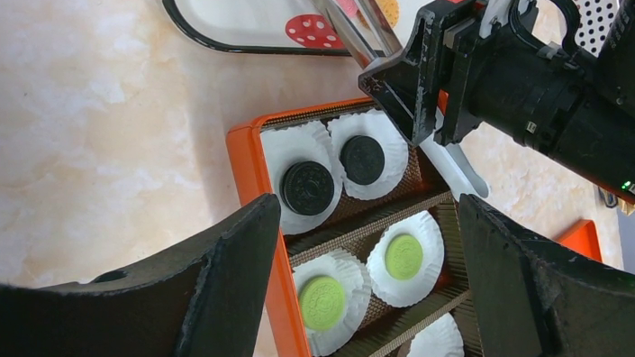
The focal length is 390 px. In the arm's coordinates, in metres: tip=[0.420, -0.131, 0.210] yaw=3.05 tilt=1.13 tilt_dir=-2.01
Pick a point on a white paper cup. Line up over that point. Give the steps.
White paper cup: pixel (404, 278)
Where the gripper would land: (223, 206)
Offset right in the image ≈ 0.180 m
Offset up in the image ≈ -0.070 m
Image right, in the arm's axes = (cos(yaw), sin(yaw)) = (cos(3.05), sin(3.05)) = (-0.996, 0.091)
Image up, in the arm's axes = (-sin(yaw), cos(yaw)) = (-0.091, -0.996)
Move = offset right × image right + offset up × image up = 0.180 × (-0.996, 0.091) + (-0.070) × (-0.091, -0.996) = (-0.173, 0.086) m
Target = tip + move = (0.420, -0.131) + (-0.173, 0.086) = (0.247, -0.045) m
Length of the move = √((-0.173)² + 0.086²) = 0.193 m
Lined up before moving (within 0.02 m)? 0.193 ≥ 0.02, so no
